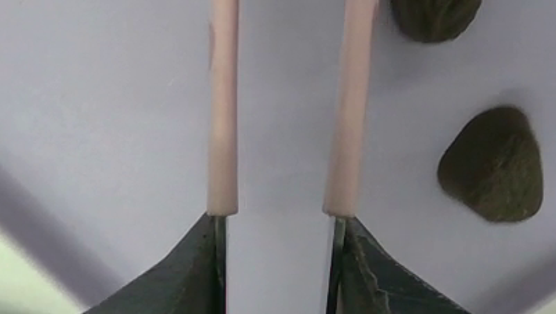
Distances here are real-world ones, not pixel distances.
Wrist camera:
What distance is there between the point at (68,266) and the point at (101,267)? 1.0 cm
What's the range from the camera to the point at (167,78)? Depth: 16.8 cm.
distance camera the point at (413,105) Around 17.7 cm.
How far away from the viewer does the point at (248,262) sit? Maybe 19.1 cm.
what depth is the point at (68,266) at The depth is 18.2 cm.
Camera distance of the point at (71,169)? Around 17.5 cm.
Looking at this photo, what's the depth of the point at (101,267)? Approximately 18.6 cm.
